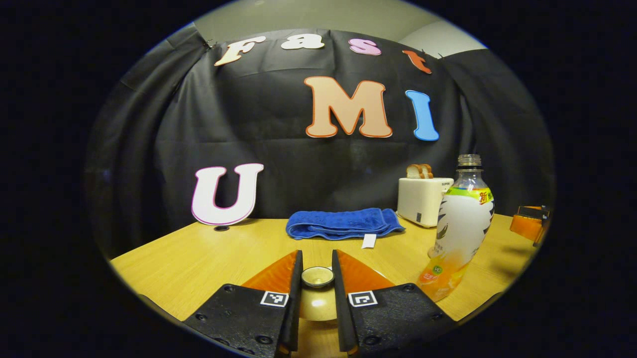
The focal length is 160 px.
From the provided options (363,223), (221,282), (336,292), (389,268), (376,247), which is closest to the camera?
(336,292)

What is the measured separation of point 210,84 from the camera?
540mm

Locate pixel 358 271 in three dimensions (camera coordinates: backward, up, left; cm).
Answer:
(-10.1, -7.9, -2.8)

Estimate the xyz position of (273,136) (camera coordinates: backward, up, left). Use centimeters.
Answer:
(-62.7, 21.0, 20.0)

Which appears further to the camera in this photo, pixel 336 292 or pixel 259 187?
pixel 259 187

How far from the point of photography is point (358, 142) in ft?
2.064

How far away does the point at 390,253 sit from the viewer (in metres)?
0.288

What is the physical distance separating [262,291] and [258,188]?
2.028ft

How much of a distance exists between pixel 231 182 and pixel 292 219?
341mm

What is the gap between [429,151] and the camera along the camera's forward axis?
2.068 feet

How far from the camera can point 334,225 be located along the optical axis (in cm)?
44.4

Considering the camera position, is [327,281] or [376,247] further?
[376,247]

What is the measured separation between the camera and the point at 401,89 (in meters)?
0.615

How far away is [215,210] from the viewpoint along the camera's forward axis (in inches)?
19.73

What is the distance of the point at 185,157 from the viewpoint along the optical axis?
52.3cm

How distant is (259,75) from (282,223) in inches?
31.10

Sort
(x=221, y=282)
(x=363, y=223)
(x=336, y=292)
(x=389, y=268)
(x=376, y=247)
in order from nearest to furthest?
(x=336, y=292) → (x=221, y=282) → (x=389, y=268) → (x=376, y=247) → (x=363, y=223)

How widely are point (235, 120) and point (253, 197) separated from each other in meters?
0.407

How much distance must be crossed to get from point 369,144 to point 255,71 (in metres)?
0.708

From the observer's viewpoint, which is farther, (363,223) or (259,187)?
(259,187)

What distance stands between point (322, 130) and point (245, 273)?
592mm

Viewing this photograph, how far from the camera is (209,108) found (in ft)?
1.830

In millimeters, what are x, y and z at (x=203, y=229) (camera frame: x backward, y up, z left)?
(-415, -192, 403)
